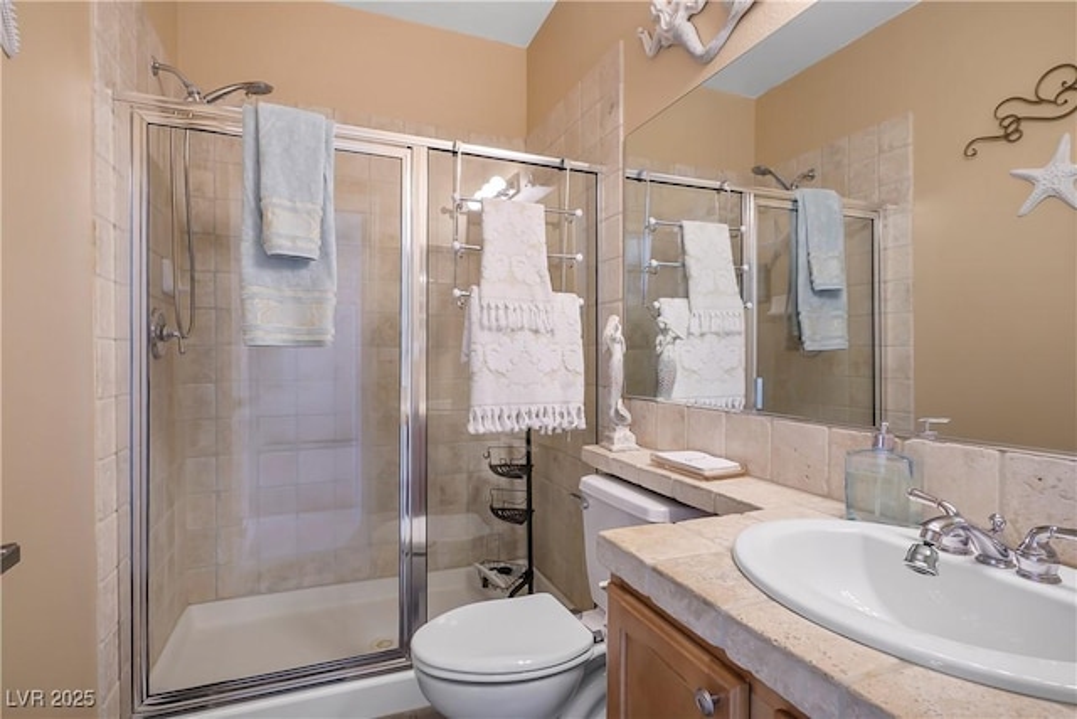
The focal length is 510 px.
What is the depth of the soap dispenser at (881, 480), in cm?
88.4
